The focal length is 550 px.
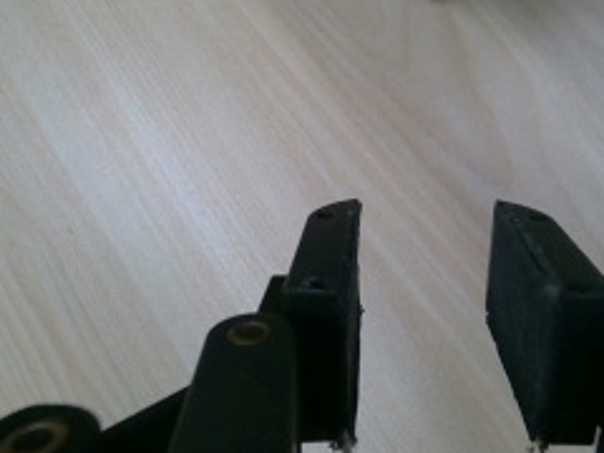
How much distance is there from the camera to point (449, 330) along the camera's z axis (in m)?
0.184

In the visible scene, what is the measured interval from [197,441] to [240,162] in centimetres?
15.8

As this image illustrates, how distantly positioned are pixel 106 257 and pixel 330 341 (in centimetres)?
16.1

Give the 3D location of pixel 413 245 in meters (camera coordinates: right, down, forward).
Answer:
(0.040, 0.007, 0.189)

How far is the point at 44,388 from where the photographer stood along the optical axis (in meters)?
0.221

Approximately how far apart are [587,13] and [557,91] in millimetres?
30

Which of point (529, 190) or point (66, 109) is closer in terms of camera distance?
point (529, 190)

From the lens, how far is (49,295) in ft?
0.731

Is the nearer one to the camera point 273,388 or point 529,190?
point 273,388

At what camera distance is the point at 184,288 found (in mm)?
209

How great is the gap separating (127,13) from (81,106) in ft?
0.134

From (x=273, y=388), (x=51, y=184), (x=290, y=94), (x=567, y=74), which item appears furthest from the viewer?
(x=51, y=184)

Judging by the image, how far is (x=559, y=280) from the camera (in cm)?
6.8

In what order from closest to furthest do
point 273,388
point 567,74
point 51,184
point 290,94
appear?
point 273,388, point 567,74, point 290,94, point 51,184

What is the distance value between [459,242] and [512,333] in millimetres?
103

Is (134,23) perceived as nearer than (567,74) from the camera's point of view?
No

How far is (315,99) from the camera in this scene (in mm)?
201

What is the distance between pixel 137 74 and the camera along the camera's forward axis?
219 millimetres

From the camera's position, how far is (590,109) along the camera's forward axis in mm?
175

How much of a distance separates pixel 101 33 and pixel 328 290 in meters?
0.191

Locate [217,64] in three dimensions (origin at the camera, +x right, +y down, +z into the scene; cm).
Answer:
(-3.1, -6.2, 21.0)

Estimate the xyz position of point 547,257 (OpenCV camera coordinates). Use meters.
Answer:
(0.035, 0.005, 0.074)

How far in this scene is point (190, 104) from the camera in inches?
8.36
